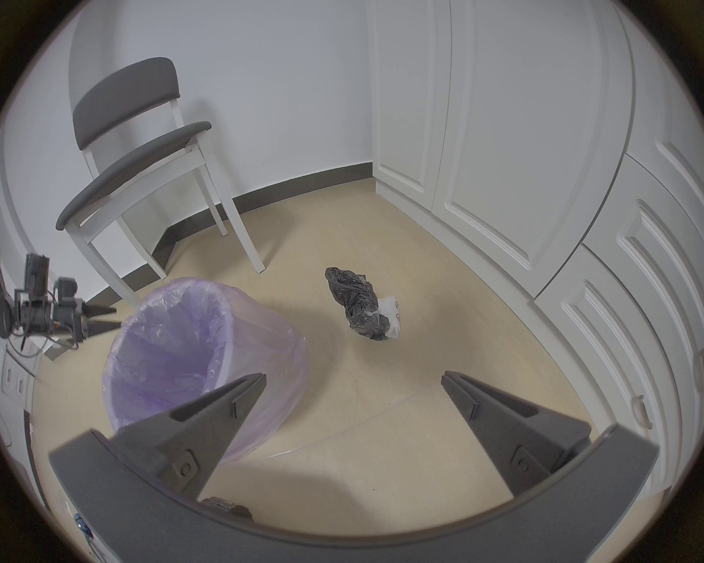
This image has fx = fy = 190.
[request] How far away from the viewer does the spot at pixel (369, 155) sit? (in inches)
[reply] approx. 36.8 inches
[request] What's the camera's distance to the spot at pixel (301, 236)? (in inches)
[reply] approx. 26.7 inches
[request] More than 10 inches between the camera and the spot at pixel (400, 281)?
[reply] yes
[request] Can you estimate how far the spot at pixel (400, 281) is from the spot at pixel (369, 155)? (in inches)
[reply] approx. 32.2 inches
